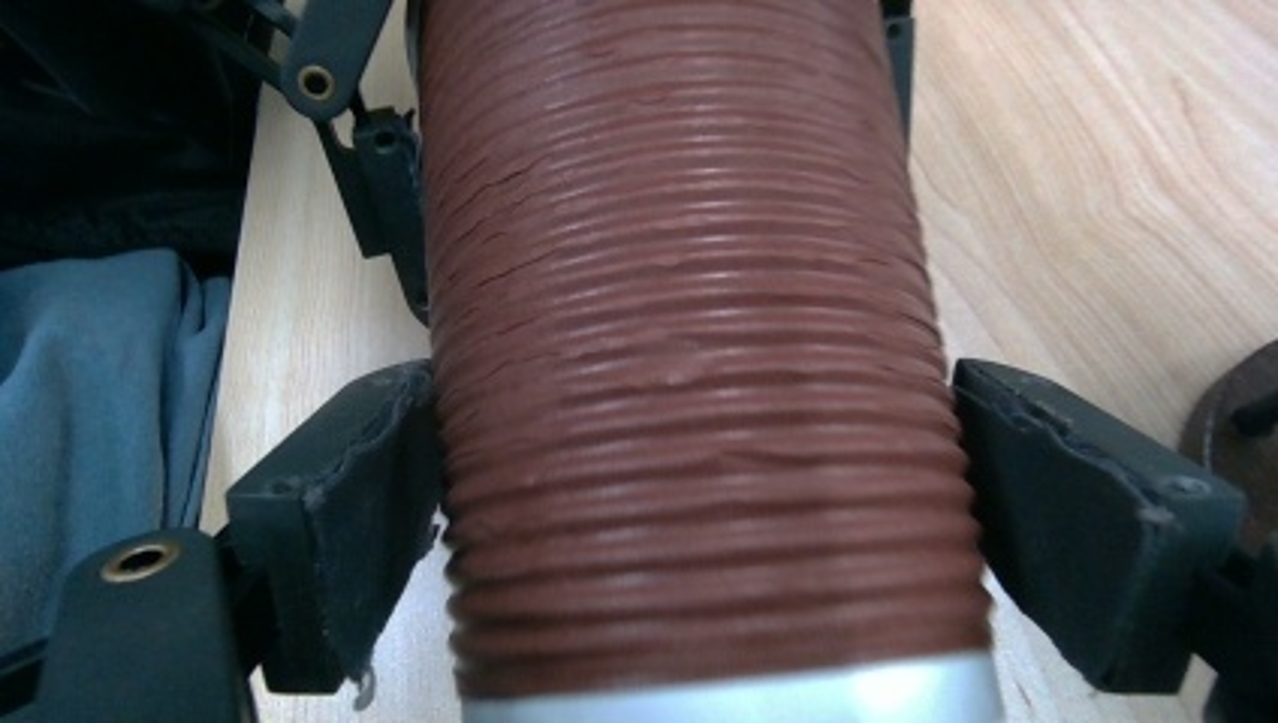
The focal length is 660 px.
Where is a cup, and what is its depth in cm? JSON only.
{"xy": [694, 302], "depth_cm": 5.9}
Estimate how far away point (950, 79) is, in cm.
24.7
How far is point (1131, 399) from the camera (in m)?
0.178
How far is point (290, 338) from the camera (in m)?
0.228
